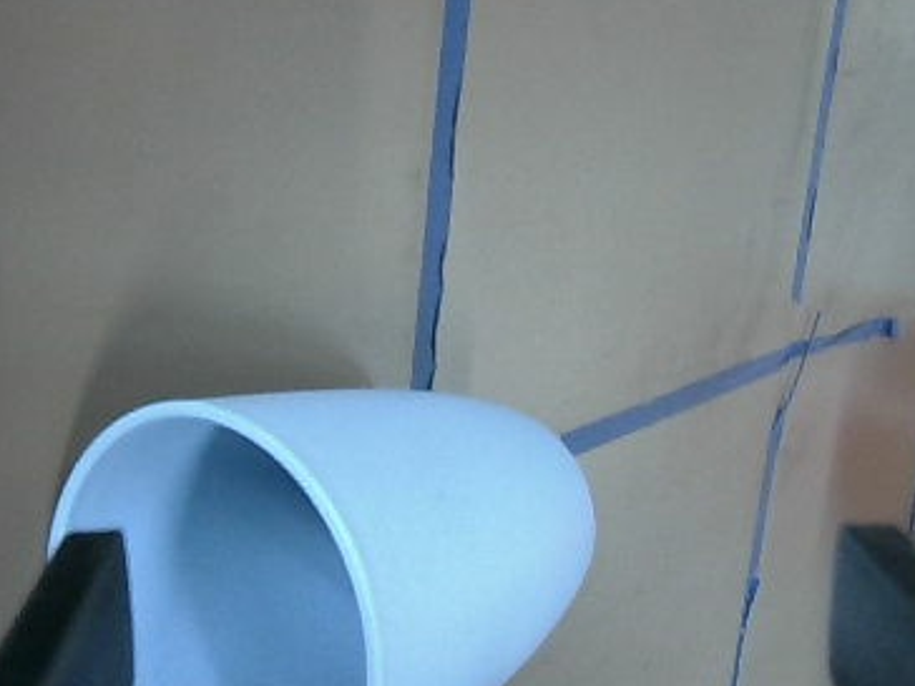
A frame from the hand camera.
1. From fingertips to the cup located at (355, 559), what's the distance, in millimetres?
32
